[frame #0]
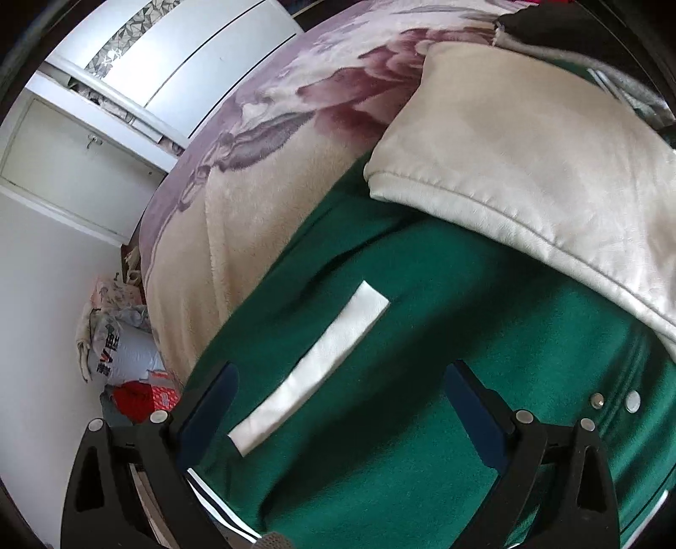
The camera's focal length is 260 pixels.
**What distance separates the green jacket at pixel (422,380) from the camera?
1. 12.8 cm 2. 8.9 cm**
1.

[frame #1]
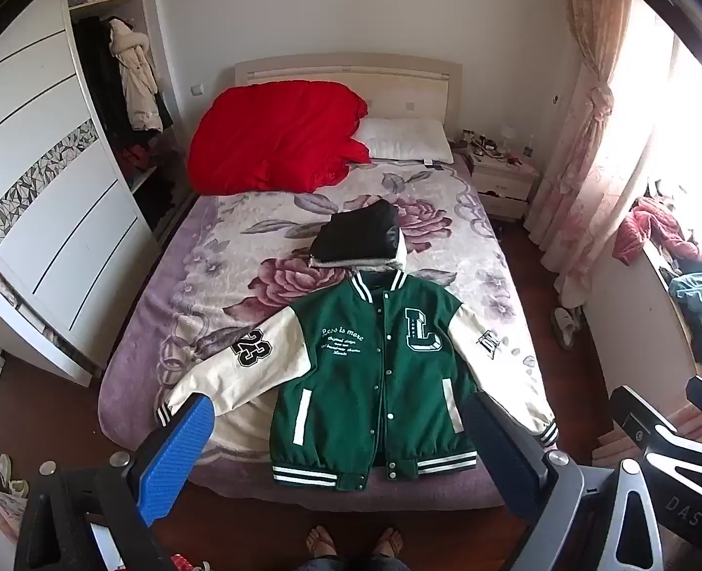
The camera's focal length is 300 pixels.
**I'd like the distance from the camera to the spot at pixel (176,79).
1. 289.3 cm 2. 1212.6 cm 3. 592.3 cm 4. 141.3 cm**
4.

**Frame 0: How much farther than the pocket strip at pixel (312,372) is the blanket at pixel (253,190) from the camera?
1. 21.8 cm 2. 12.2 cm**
2.

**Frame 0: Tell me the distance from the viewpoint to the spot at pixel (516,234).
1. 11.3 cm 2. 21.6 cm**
1.

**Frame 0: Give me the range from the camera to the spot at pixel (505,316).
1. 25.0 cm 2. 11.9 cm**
2.

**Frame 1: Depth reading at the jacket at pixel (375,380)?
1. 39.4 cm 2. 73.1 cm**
2.

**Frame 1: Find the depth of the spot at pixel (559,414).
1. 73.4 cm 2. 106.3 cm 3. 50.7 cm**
2.

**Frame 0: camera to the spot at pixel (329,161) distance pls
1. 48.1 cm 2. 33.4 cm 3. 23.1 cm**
3.

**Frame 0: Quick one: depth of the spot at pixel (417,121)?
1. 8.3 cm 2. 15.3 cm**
2.

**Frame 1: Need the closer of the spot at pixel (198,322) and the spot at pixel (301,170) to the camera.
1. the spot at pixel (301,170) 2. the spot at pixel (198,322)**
2.

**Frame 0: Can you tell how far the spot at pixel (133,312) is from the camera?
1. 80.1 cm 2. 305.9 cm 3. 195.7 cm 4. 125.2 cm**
1.

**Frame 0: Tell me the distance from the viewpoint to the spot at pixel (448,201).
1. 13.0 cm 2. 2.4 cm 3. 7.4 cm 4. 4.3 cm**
1.

